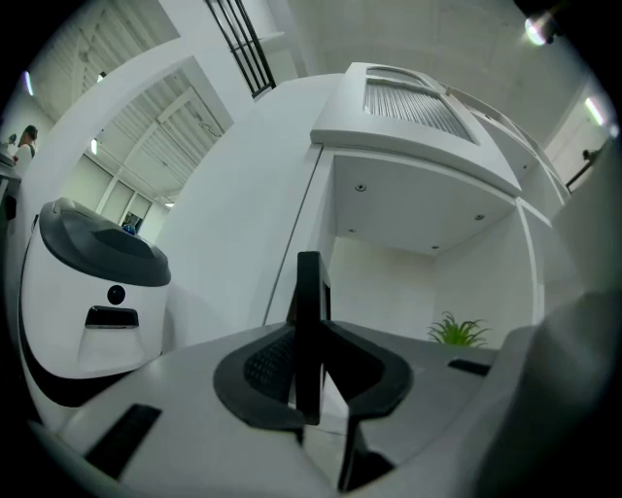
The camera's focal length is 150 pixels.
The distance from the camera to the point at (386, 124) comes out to 13.1 cm.
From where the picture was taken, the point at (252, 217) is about 58.7 cm away.
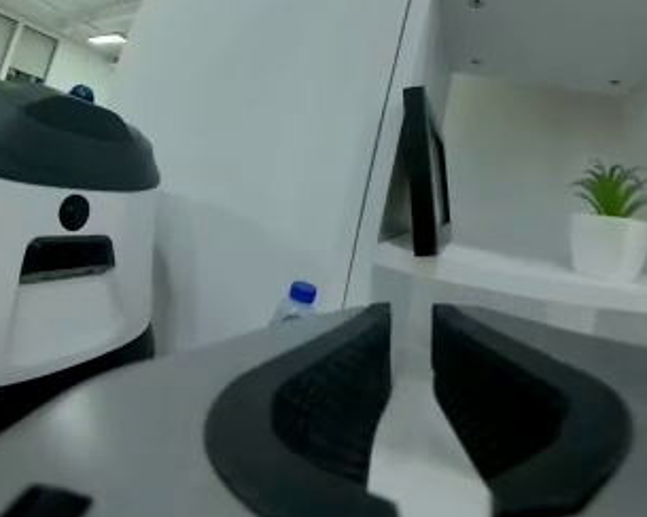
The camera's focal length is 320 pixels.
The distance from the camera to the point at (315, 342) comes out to 9.4 cm.
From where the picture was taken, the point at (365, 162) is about 22.0 cm away.
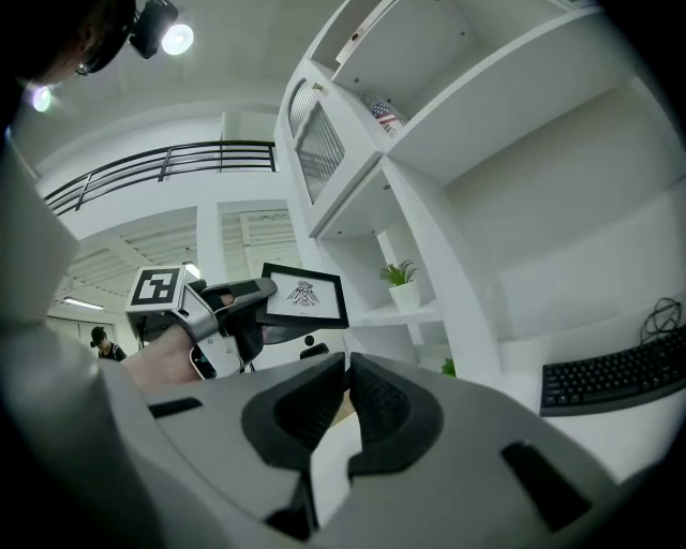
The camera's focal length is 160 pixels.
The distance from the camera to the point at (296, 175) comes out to 46.8 cm.
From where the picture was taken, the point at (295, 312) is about 24.3 cm away.
